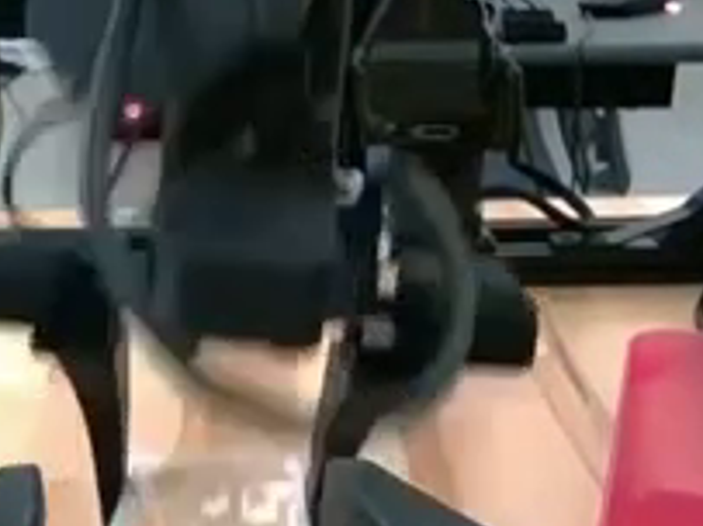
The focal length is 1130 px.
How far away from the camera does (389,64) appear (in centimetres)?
64.4

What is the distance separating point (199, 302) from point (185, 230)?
0.069ft

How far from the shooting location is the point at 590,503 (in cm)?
48.5

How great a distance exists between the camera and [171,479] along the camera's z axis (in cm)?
41.5

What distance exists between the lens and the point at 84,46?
270 millimetres

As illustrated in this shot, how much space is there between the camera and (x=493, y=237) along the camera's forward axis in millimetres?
733

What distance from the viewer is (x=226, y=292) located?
298mm

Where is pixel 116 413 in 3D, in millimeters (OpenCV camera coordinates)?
(-78, 50, 365)

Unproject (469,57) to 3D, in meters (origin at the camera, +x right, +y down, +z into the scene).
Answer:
(0.060, -0.111, 0.646)

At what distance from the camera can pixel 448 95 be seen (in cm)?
65.9

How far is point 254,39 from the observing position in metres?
0.272

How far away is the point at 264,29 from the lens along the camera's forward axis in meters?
0.277

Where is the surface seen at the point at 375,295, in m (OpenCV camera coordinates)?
(0.006, 0.011, 0.376)

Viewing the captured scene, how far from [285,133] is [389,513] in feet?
0.821

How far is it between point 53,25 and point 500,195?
525 millimetres

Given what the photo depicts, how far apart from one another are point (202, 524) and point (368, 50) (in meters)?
0.335
